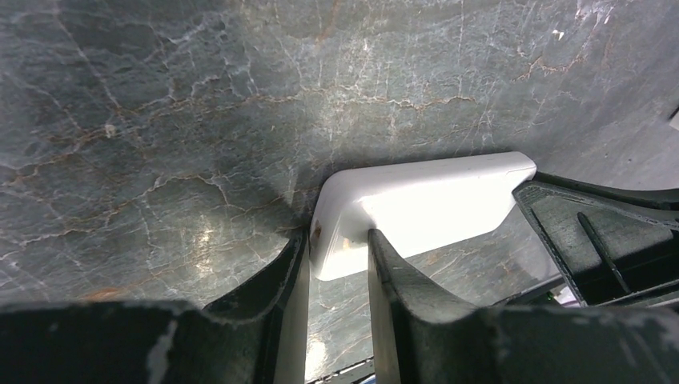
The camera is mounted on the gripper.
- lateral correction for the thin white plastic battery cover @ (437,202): right
